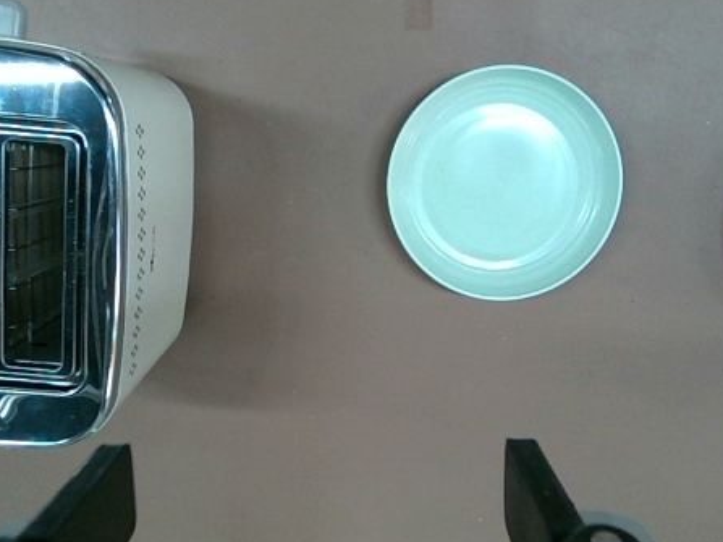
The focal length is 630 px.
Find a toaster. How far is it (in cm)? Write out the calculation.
Location: (71, 139)
Edges: (27, 41), (27, 444)
Size in pixels = 444 - 41 = 403 px
Real size: about 24.5 cm
Depth = focal length * real size / size in pixels = 630 * 24.5 / 403 = 38.3 cm
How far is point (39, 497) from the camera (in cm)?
58.8
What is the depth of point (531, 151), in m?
0.538
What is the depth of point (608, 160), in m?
0.527
